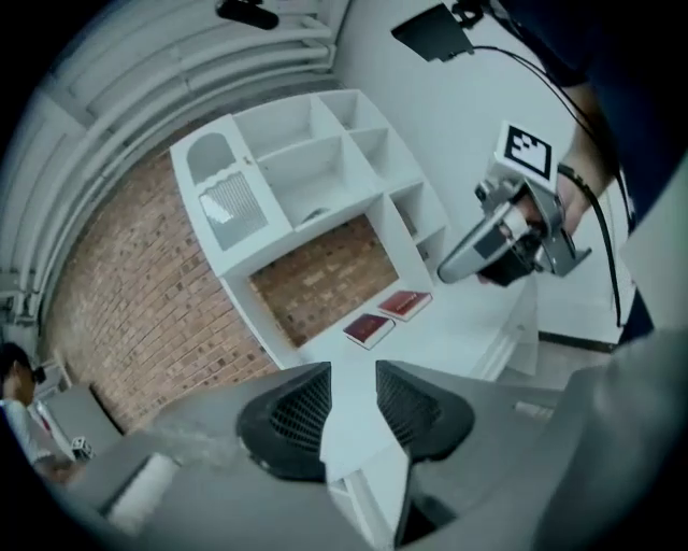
est. distance pixel (466,170) to pixel (449,146) (inches)	7
nearer of pixel (388,141) and pixel (259,199)	pixel (259,199)
pixel (449,146) distance to camera (inches)	29
